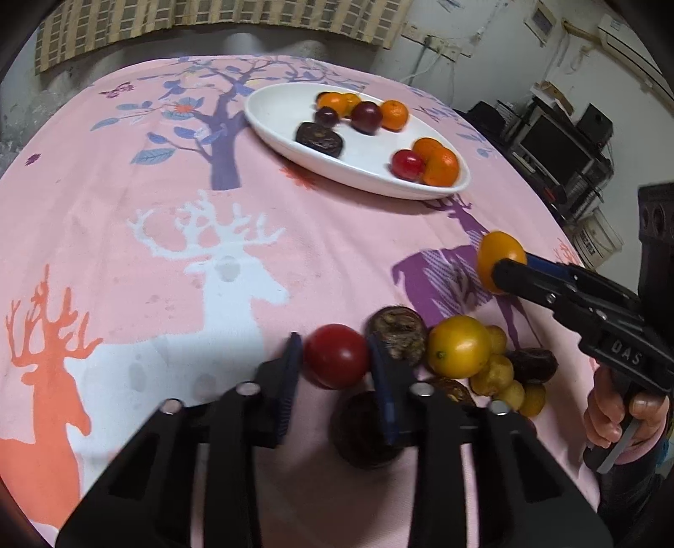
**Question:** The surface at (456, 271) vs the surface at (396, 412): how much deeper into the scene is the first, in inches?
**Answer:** 4.7

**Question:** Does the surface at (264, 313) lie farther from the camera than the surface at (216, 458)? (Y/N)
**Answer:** Y

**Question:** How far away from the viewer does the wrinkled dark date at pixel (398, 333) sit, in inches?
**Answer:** 5.1

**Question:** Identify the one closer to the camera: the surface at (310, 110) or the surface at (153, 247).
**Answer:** surface at (153, 247)

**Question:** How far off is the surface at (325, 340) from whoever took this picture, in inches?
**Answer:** 4.3

